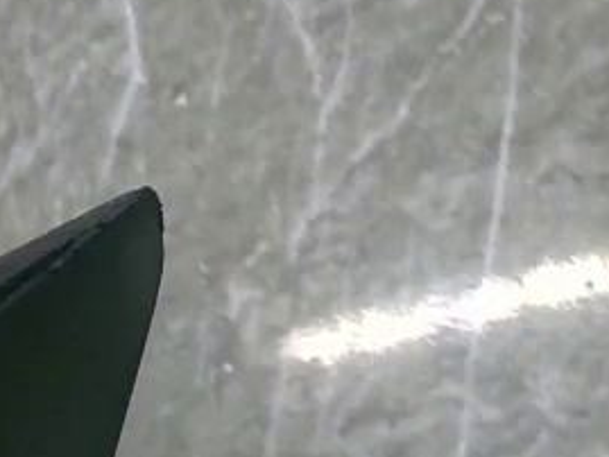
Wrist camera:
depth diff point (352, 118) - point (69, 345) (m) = 0.346
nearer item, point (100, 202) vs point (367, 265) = point (367, 265)
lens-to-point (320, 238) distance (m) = 0.469
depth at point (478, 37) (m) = 0.428
